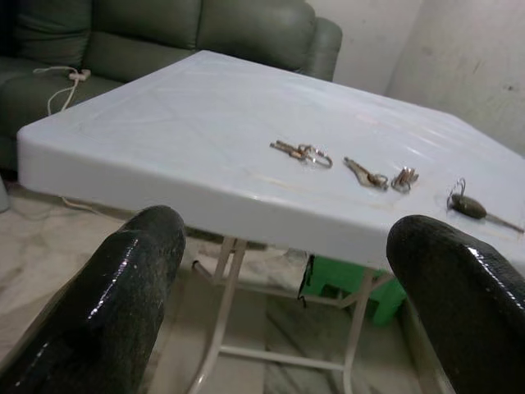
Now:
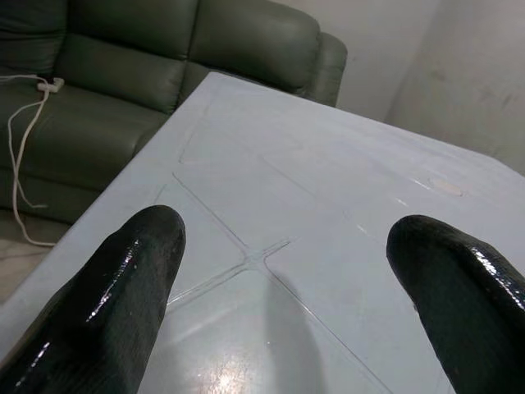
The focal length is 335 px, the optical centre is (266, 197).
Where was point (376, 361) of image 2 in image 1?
[232, 157]
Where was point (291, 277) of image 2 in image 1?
[202, 132]
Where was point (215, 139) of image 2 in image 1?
[185, 84]
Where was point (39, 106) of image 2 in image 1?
[71, 90]
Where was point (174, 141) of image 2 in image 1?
[154, 82]
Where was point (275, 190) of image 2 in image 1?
[216, 107]
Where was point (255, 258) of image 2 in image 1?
[184, 125]
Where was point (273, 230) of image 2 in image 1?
[203, 119]
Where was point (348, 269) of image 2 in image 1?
[242, 136]
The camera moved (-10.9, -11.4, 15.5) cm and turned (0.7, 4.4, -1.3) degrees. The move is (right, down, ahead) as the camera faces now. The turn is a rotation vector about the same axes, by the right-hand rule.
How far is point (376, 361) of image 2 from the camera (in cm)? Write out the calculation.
Same point in image 1: (232, 157)
Lens distortion: small
Without the rotation = (232, 157) rotated by (-0.7, -4.4, 1.3) degrees = (207, 160)
Disparity in y = 160 − 361 = -201 px
Pixels from centre = 160 − 197 = -37 px
Depth = (focal length × move down − pixels from centre × move ahead) ÷ disparity = (335 × (-11.4) − (-37) × 15.5) ÷ (-201) = (-3819 − (-573.5)) ÷ (-201) = -3245.5 ÷ (-201) = 16.1 cm
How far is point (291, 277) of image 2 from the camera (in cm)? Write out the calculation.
Same point in image 1: (202, 132)
Lens distortion: small
Without the rotation = (202, 132) rotated by (-0.7, -4.4, 1.3) degrees = (177, 133)
Disparity in y = 133 − 277 = -144 px
Pixels from centre = 133 − 197 = -64 px
Depth = (focal length × move down − pixels from centre × move ahead) ÷ disparity = (335 × (-11.4) − (-64) × 15.5) ÷ (-144) = (-3819 − (-992)) ÷ (-144) = -2827 ÷ (-144) = 19.6 cm
